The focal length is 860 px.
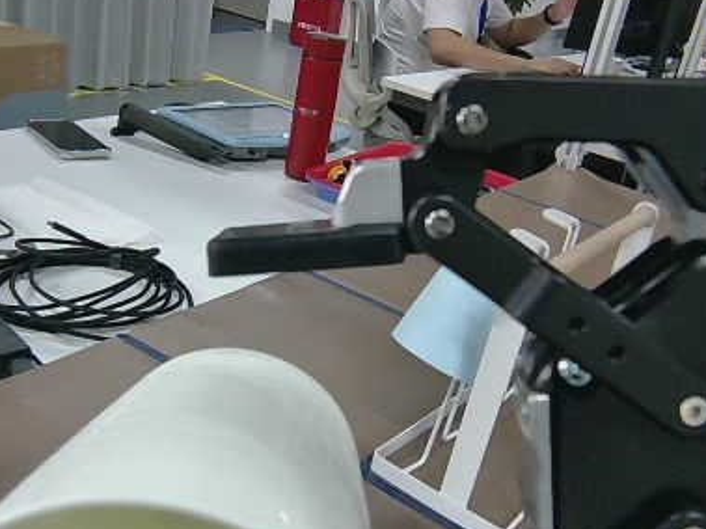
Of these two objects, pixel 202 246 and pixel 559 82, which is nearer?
pixel 559 82

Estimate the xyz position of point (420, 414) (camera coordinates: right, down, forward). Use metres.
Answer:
(0.052, 0.118, 0.675)

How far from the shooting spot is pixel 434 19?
8.519ft

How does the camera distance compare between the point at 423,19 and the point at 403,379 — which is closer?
the point at 403,379

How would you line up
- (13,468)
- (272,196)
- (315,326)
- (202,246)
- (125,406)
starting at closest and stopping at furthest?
(125,406) → (13,468) → (315,326) → (202,246) → (272,196)

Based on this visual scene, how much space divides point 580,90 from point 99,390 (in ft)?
1.739

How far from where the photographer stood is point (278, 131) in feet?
4.887

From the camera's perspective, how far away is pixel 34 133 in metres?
1.330

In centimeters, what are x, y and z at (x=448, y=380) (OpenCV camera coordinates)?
(8.0, 9.8, 72.9)

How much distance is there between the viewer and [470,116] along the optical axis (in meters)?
0.157

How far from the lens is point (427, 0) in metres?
2.608

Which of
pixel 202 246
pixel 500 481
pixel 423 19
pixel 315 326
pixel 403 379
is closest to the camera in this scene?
pixel 500 481

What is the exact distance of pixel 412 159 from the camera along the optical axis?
0.161 m

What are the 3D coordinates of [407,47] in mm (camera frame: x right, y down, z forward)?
(165, -667, 2705)

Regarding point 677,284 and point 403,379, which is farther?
point 403,379

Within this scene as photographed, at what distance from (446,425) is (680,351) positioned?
0.503 m

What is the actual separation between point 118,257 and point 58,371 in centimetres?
34.6

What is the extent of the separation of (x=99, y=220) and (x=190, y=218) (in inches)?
4.91

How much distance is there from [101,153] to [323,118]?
1.113 ft

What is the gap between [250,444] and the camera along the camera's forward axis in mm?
139

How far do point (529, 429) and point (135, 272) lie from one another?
2.745 ft

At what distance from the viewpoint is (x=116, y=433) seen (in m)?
0.137

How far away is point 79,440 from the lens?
14.4 cm
